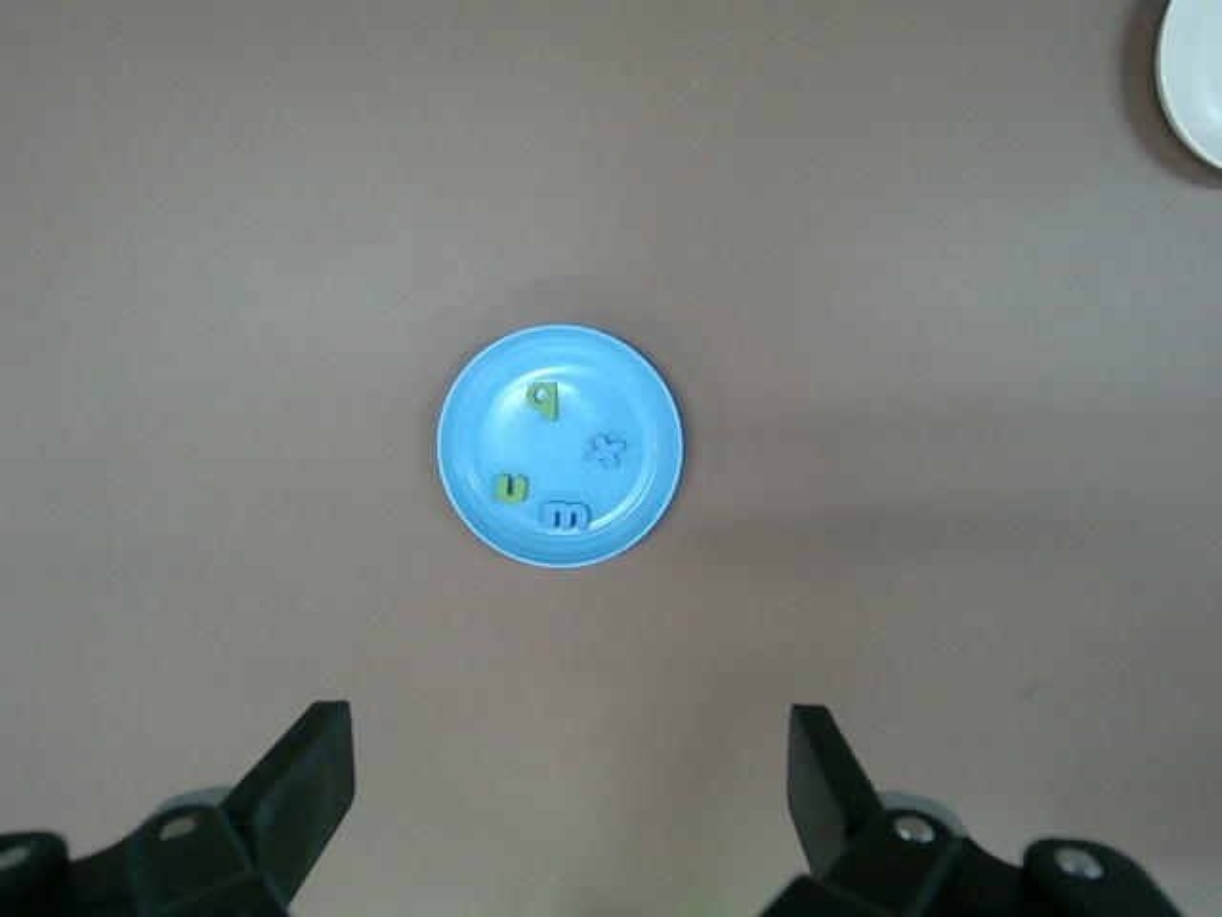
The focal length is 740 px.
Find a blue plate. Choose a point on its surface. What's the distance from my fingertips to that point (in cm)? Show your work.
Where the fingertips would meet: pixel (570, 746), depth ≈ 16.4 cm
Blue plate: pixel (558, 430), depth ≈ 62.1 cm
Forward = object depth - fingertip depth = 62.1 - 16.4 = 45.7 cm
Right of the fingertips ≈ -3.9 cm
Down from the fingertips ≈ -9.2 cm
Total distance = √(forward² + right² + down²) = √(45.7² + (-3.9)² + (-9.2)²) = 46.8 cm
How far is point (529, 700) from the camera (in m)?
0.66
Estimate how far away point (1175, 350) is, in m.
0.62
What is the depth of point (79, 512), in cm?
63.7
